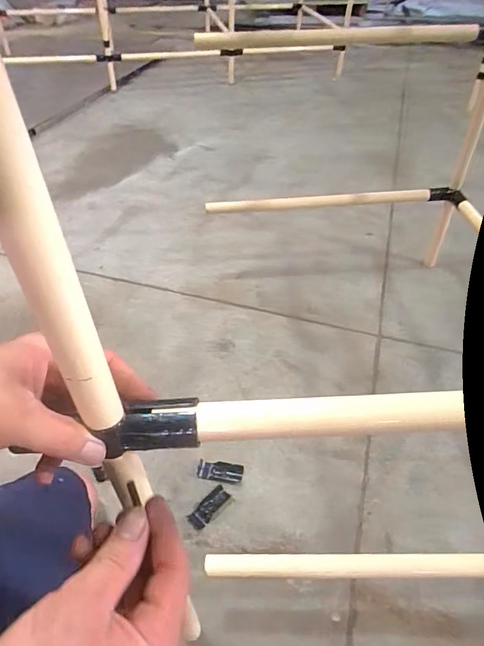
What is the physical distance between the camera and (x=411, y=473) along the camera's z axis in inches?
32.52

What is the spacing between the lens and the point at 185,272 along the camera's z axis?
4.099 feet

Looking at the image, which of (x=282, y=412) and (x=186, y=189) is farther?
(x=186, y=189)

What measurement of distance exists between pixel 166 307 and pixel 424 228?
0.890m

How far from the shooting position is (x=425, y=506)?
77.6 centimetres

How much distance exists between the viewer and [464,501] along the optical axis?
77.2cm

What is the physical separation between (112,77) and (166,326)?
1.962 meters

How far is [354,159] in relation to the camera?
1.870m

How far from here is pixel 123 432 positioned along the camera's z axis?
0.978 feet

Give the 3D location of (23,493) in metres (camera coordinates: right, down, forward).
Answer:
(-0.295, 0.230, 0.595)

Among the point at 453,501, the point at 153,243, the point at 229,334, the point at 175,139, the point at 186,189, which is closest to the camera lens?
the point at 453,501

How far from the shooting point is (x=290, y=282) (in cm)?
122.7

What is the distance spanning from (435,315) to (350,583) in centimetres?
74.8

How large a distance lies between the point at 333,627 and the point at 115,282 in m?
0.920

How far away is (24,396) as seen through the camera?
0.269 m

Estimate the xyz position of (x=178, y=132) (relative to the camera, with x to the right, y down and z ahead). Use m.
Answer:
(-0.293, -0.874, 2.020)

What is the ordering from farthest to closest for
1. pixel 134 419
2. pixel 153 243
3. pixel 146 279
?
pixel 153 243
pixel 146 279
pixel 134 419

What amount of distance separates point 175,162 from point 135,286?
80.1 centimetres

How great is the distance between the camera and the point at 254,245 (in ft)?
4.470

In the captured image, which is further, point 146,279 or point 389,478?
point 146,279

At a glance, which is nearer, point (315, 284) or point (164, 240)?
point (315, 284)

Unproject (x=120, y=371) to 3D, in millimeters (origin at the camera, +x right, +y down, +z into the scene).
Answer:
(-88, 35, 319)

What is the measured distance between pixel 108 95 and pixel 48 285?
8.706 feet
